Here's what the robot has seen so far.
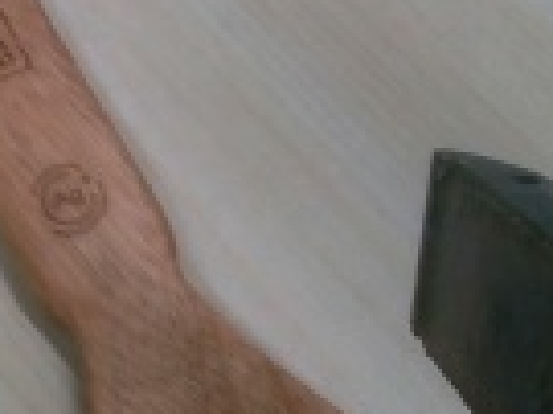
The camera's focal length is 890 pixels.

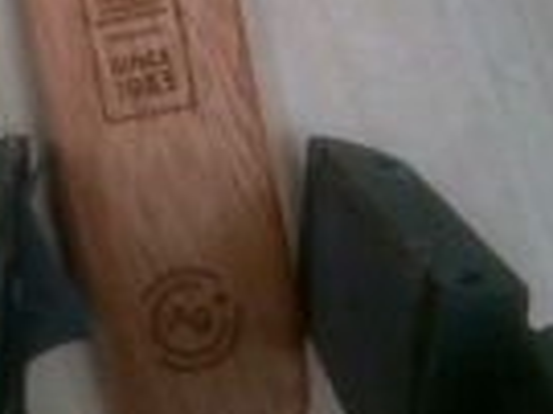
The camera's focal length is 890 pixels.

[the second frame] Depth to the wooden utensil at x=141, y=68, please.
It's about 9.8 centimeters away.
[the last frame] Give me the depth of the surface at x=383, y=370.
I'd say 7.9 centimeters.
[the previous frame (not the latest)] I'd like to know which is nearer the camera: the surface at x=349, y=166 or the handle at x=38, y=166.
Pretty sure it's the handle at x=38, y=166.
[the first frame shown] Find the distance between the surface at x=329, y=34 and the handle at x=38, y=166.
They're about 6.1 centimeters apart.
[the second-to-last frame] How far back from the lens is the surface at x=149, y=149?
Approximately 15.2 centimeters.
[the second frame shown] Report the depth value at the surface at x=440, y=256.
Looks like 7.4 centimeters.
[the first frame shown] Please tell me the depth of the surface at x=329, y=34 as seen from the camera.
16.7 centimeters or so.
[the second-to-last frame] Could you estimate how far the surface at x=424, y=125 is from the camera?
Roughly 16.5 centimeters from the viewpoint.
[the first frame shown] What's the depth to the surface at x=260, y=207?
The camera is 15.3 centimeters from the surface at x=260, y=207.
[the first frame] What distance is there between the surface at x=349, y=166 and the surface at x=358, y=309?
roughly 2.5 centimeters
